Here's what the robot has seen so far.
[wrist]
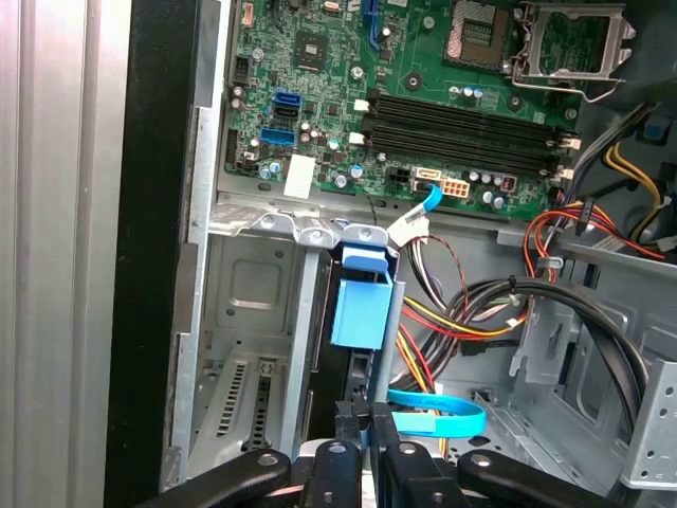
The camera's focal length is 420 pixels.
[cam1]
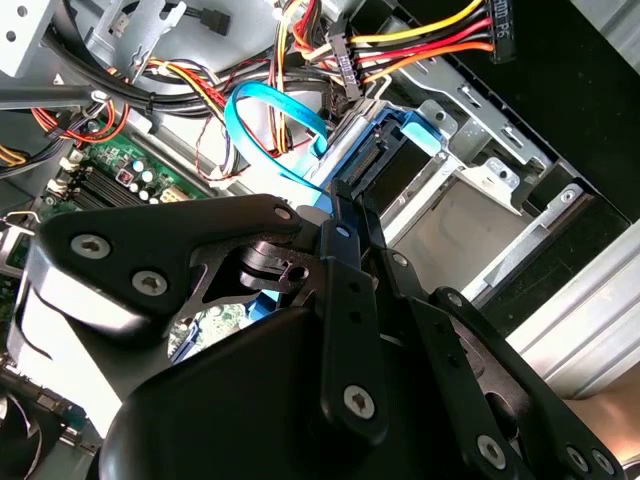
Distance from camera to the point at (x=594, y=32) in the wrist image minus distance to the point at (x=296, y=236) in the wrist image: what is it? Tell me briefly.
Roughly 132 mm farther from the camera.
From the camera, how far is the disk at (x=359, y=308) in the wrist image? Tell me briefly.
163 mm, roughly.
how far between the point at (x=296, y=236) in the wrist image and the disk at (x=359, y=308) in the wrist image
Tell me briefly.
Looks like 37 mm.
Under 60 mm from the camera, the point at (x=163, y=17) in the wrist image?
No.
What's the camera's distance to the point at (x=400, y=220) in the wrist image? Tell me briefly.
Roughly 252 mm.
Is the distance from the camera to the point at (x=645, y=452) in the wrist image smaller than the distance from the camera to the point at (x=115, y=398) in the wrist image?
No.
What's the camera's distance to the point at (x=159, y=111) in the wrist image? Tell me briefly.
Looks like 127 mm.
